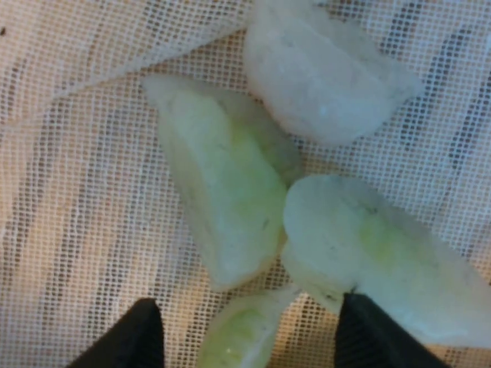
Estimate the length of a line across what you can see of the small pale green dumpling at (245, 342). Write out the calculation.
Real span: about 2.0 cm
Opposite edges: (208, 326), (271, 353)
Span in the image = sqrt((271 - 208)^2 + (353 - 326)^2) = 69 px
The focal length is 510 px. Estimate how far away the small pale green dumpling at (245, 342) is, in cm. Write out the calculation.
Distance from the camera = focal length * real span / span in the image = 510 * 2.0 / 69 = 14.8 cm
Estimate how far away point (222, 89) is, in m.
0.14
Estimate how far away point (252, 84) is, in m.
0.12
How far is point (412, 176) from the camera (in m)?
0.15
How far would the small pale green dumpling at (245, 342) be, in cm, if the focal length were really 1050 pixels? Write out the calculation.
Distance from the camera = focal length * real span / span in the image = 1050 * 2.0 / 69 = 30.4 cm
